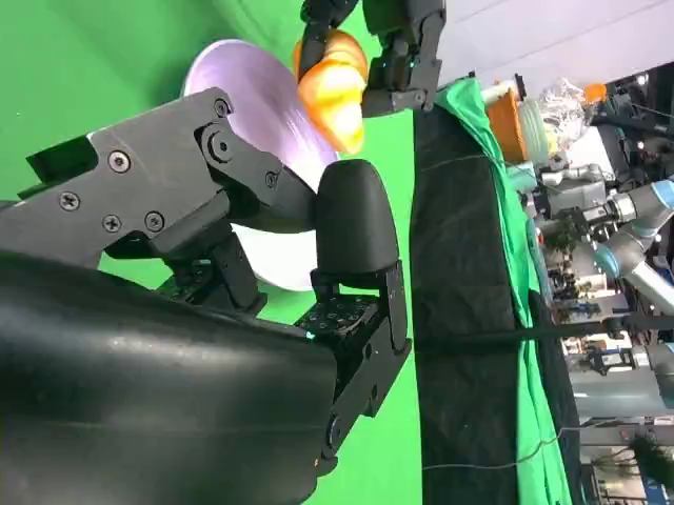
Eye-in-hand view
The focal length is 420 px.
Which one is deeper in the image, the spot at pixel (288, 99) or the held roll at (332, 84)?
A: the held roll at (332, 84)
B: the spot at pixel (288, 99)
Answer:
B
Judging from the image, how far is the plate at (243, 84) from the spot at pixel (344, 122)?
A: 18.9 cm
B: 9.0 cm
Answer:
B
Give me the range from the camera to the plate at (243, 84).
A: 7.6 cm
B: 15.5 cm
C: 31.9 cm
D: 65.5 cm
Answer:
C
